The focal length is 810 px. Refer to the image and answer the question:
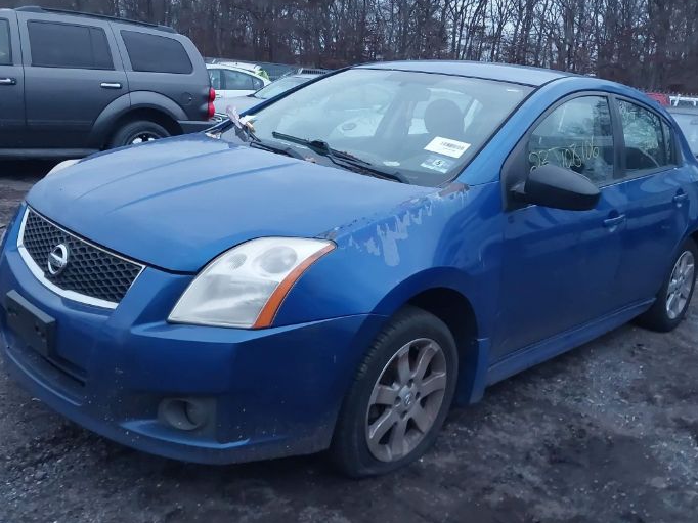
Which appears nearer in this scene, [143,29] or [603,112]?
[603,112]

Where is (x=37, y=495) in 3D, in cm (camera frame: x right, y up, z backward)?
(-112, -84, -292)

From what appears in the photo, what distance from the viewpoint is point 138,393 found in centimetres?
272

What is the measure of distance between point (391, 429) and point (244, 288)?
0.90 meters

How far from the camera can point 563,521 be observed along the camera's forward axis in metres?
3.08

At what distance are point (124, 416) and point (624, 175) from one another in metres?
3.00

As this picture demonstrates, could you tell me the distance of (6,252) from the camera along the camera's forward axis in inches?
132

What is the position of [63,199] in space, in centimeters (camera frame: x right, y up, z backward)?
(-116, 25, -327)

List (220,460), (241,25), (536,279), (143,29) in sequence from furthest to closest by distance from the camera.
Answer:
1. (241,25)
2. (143,29)
3. (536,279)
4. (220,460)

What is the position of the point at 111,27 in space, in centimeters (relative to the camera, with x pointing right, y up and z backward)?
(-270, 266, -909)

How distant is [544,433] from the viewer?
12.4 ft

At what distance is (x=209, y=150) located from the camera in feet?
12.5

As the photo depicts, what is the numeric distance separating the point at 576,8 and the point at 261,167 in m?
42.4

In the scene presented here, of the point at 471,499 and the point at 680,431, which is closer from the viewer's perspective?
the point at 471,499

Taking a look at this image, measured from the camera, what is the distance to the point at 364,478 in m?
3.17

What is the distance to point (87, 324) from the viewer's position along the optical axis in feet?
9.04

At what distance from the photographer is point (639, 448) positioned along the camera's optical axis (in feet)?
12.2

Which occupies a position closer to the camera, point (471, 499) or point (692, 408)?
point (471, 499)

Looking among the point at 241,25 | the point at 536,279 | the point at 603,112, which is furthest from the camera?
the point at 241,25

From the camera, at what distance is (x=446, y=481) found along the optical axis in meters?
3.27

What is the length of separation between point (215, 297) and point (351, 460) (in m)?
0.84

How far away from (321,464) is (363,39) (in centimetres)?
4373

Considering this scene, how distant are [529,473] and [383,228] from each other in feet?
4.15
